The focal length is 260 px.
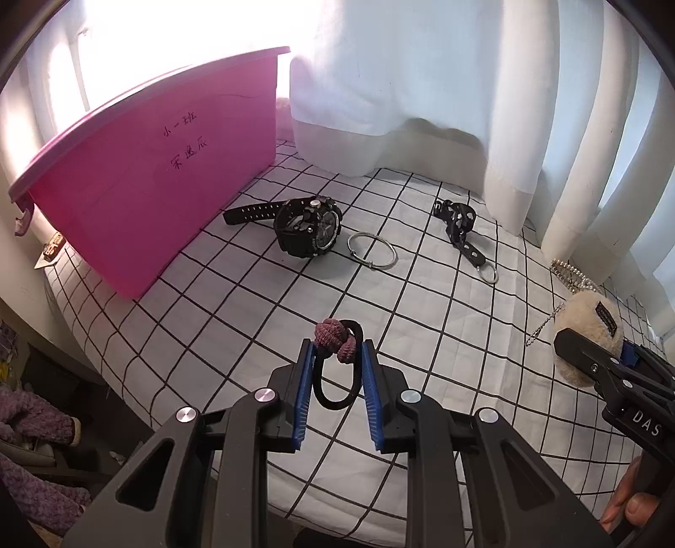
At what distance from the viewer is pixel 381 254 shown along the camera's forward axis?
0.262 meters

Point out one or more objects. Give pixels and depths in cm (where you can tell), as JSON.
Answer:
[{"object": "silver bangle", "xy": [393, 253]}, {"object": "black strap keychain", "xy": [458, 224], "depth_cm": 26.5}, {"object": "black watch", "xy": [308, 228], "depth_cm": 22.0}, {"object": "checked cloth", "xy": [236, 295], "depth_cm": 22.8}, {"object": "purple knitted knot", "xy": [333, 333], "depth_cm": 12.2}, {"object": "pink storage bin", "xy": [148, 177], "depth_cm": 16.7}]

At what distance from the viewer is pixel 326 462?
0.493 feet

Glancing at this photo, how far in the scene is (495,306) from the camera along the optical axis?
0.229m

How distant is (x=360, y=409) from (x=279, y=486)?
85 mm

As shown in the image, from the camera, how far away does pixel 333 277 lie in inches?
9.61

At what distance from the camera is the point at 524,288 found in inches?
9.58

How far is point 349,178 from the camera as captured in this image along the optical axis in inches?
13.55

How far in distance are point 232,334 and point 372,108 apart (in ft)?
0.987

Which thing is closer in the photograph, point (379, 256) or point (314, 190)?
point (379, 256)

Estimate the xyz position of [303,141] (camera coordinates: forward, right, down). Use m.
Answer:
(0.348, -0.053, -0.212)

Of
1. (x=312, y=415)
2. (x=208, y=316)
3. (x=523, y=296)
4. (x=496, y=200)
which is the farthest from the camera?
(x=496, y=200)

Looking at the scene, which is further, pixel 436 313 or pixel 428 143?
pixel 428 143

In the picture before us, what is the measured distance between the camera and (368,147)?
315mm

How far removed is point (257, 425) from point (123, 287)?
23.2cm

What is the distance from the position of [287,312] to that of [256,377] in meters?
0.063

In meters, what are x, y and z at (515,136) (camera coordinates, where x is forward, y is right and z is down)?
(0.205, 0.200, -0.163)

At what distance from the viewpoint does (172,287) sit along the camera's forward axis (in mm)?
228
